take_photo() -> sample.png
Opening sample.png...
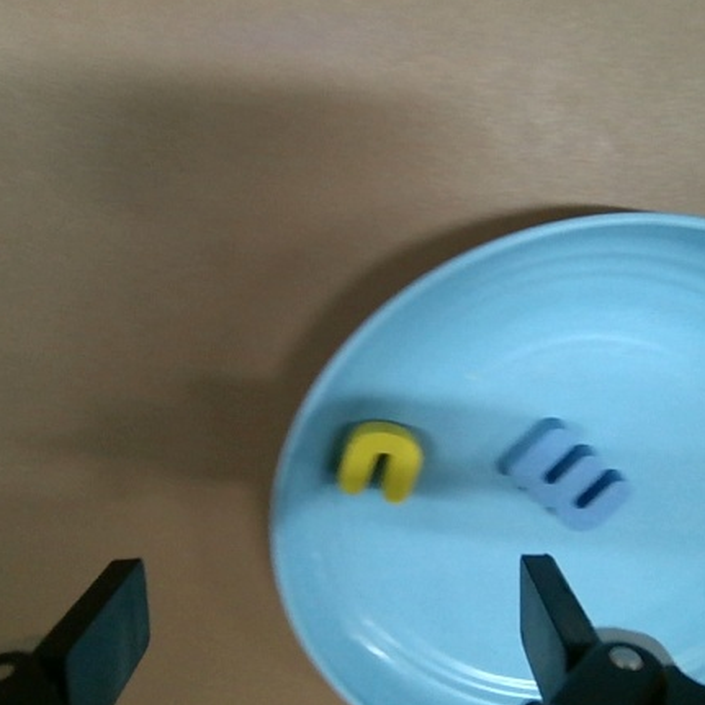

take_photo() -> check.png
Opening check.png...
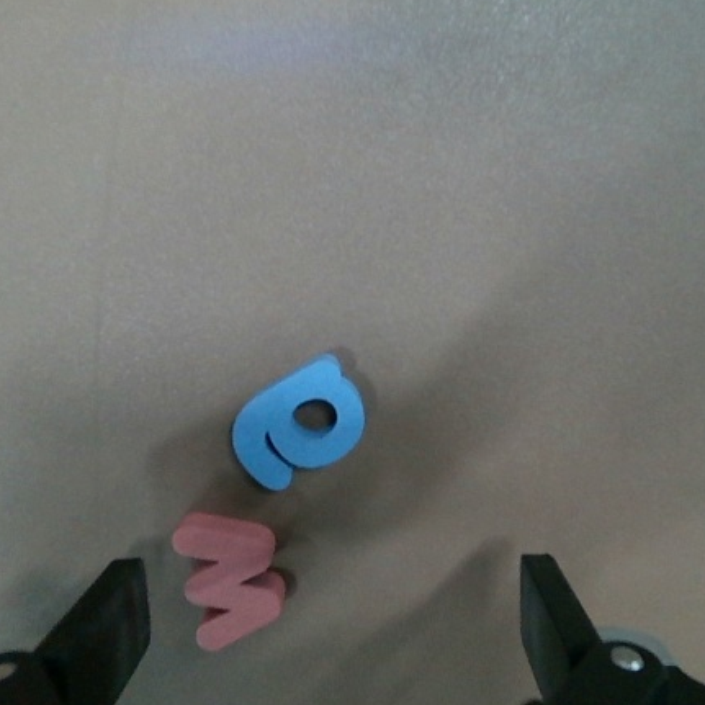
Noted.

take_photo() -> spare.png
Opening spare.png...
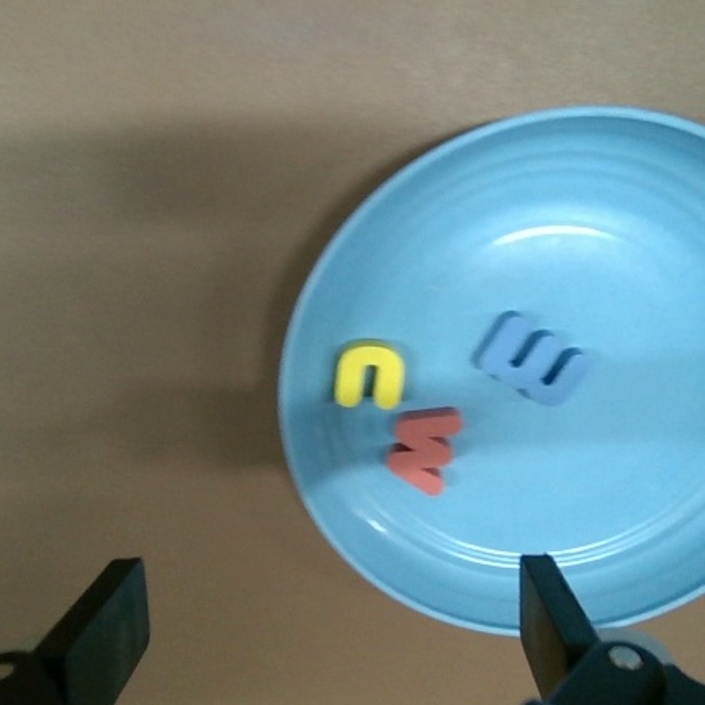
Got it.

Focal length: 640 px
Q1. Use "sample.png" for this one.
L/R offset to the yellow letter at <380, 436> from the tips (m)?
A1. 0.012 metres right

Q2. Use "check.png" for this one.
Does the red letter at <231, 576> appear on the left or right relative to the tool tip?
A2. left

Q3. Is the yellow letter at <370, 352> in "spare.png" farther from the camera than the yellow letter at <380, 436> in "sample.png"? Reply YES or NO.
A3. YES

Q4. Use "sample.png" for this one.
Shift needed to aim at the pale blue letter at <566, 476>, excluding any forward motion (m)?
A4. 0.071 metres right; 0.011 metres up

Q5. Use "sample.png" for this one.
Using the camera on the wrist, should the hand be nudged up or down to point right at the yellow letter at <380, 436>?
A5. up

